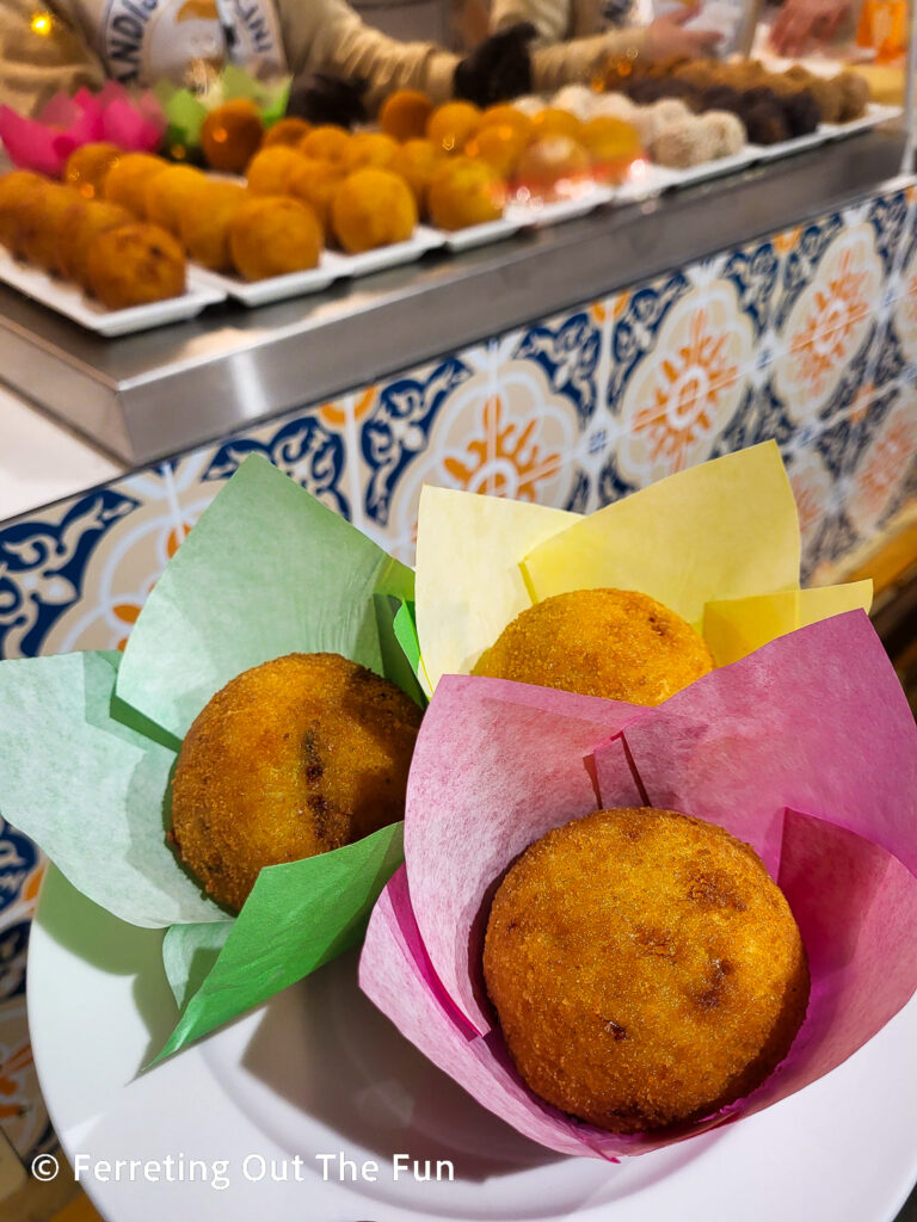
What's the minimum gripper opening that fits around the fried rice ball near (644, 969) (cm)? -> 5.5 centimetres, roughly.
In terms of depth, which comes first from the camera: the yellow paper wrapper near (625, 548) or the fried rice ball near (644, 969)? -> The fried rice ball is in front.
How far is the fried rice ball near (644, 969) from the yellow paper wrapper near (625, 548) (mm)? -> roughly 86 millimetres
